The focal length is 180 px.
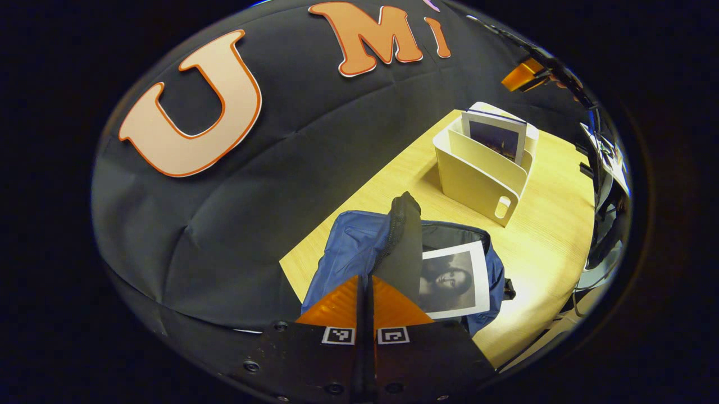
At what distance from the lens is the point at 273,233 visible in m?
0.457

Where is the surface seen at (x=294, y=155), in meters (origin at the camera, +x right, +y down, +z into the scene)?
(-0.143, -0.130, 0.374)

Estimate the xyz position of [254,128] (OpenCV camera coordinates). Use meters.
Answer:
(-0.195, -0.167, 0.270)

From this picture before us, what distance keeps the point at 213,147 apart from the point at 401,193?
1.678ft

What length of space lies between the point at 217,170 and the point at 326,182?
29.4cm

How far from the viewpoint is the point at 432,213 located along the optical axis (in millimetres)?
461

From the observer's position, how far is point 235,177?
0.302 metres

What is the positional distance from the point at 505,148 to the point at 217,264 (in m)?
0.771

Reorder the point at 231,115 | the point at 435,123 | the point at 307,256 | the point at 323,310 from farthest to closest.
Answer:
the point at 435,123 → the point at 307,256 → the point at 231,115 → the point at 323,310

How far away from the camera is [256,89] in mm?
210

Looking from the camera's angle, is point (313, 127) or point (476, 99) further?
point (476, 99)

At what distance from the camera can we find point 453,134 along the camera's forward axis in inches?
14.76

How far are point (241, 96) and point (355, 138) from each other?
1.076ft

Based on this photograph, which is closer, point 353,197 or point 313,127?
point 313,127

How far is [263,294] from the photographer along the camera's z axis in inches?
18.13

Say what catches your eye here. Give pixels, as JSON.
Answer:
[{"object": "blue fabric schoolbag", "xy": [348, 253]}, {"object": "pale wooden table", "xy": [550, 235]}]

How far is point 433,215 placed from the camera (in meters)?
0.459

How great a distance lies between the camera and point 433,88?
1.755ft
